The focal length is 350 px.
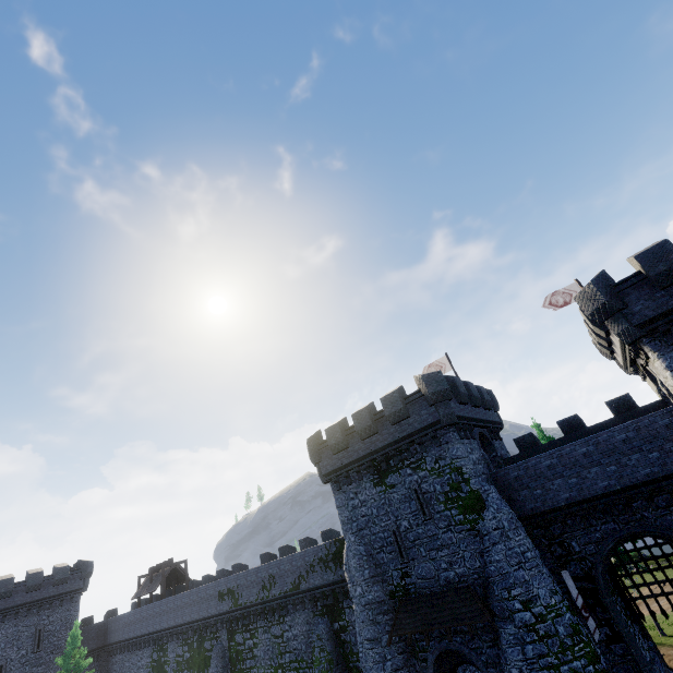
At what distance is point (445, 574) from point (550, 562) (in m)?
5.59

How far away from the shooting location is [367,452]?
22.9m

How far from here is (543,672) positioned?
14.8 m

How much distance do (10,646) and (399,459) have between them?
47810mm

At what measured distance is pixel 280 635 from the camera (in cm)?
2820

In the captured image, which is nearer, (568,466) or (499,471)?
(568,466)

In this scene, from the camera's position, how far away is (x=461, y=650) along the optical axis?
17.4 metres

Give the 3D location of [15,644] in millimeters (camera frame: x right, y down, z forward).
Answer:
(-33809, 32568, 37327)

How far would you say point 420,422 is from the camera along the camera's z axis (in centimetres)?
2102

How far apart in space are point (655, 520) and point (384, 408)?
13893 millimetres

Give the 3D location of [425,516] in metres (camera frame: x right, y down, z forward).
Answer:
(5.09, 10.30, 19.93)

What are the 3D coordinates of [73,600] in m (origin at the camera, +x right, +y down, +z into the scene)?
(-31.38, 31.67, 42.18)

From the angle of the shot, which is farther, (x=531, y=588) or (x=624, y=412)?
(x=624, y=412)

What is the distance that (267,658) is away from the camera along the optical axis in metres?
28.5

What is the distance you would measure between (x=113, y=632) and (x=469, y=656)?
47307 millimetres

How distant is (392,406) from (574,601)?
1305 centimetres

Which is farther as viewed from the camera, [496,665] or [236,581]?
[236,581]

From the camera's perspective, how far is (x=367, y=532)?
22123 mm

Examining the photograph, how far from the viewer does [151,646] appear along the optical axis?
3862 centimetres

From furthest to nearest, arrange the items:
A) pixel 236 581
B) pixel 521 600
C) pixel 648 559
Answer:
1. pixel 236 581
2. pixel 648 559
3. pixel 521 600

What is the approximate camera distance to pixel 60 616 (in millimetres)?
40691

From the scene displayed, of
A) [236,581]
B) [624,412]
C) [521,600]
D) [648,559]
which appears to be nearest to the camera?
[521,600]

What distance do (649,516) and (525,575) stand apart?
662 cm
